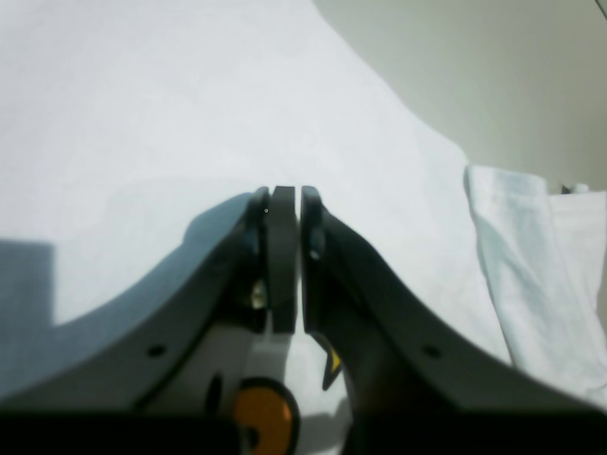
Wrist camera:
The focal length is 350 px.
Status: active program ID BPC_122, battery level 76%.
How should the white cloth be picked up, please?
Gently pinch a fold and lift slowly.
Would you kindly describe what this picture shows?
A dark gripper is positioned over a white piece of fabric with an orange and black design, lying on a plain greyish-green surface.
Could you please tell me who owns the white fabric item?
I'm sorry, but the photo can't show who owns it.
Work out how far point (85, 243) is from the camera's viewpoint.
approximately 10.8 centimeters
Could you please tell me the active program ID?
It is BPC_122.
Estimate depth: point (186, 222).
approximately 12.2 centimeters
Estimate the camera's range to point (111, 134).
approximately 11.4 centimeters
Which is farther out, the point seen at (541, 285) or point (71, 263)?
the point seen at (541, 285)
